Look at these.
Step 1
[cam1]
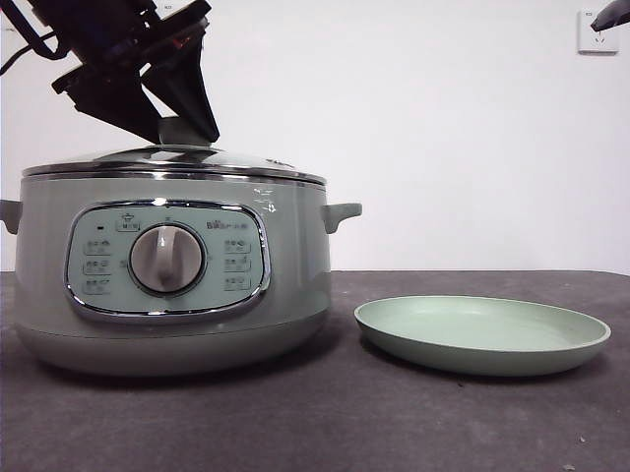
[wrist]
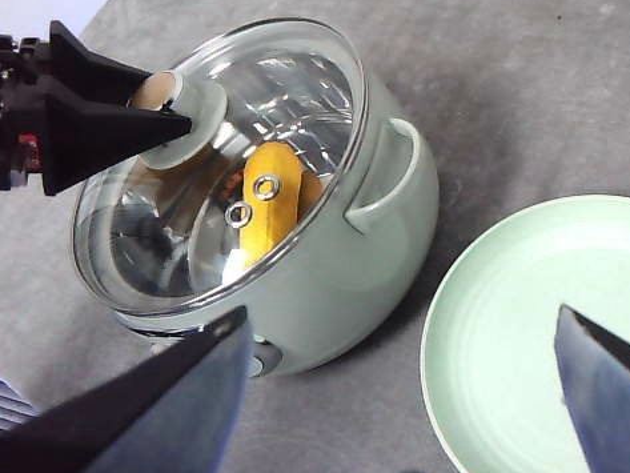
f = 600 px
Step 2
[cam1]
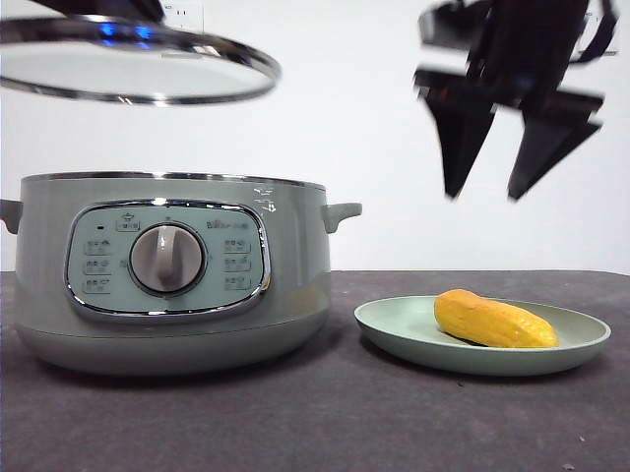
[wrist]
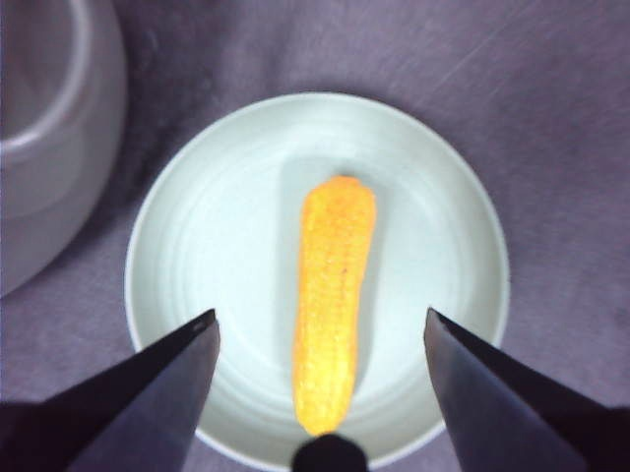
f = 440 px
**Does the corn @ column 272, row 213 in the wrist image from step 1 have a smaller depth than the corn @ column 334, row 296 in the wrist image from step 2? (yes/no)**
No.

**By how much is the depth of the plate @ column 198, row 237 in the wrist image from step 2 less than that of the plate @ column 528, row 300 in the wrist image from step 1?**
0.149 m.

